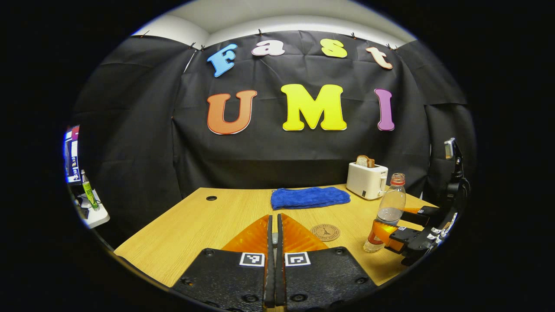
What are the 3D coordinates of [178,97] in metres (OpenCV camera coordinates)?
(-0.661, -0.471, 0.669)

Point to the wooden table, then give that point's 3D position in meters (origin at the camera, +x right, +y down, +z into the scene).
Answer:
(195, 225), at (-0.255, 0.238, 0.335)

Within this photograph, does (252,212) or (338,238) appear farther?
(252,212)

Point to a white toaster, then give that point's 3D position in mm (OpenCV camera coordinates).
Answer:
(368,182), at (381, 112, 480)

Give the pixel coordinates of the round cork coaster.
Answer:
(325, 232)

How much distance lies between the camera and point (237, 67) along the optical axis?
68.0 centimetres

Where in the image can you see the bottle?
[389,208]

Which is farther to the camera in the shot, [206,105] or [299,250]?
[206,105]

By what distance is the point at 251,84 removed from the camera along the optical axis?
0.689 m

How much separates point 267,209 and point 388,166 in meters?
0.738

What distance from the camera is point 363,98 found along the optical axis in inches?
23.94

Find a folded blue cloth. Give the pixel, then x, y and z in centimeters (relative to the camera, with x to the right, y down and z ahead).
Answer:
(309, 197), at (13.4, 17.7, 53.1)

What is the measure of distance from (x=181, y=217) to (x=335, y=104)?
35.12 inches

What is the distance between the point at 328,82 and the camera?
62.6cm

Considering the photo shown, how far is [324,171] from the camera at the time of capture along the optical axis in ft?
2.238

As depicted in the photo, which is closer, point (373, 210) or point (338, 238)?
point (338, 238)

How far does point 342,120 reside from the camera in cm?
63.9

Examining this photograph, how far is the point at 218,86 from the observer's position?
2.280 ft

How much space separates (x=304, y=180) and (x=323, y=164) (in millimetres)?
134

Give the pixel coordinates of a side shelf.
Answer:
(93,214)

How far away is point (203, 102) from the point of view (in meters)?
0.699

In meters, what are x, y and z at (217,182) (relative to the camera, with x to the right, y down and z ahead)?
(-0.336, 0.153, 0.729)

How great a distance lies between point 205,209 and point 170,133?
59.9cm
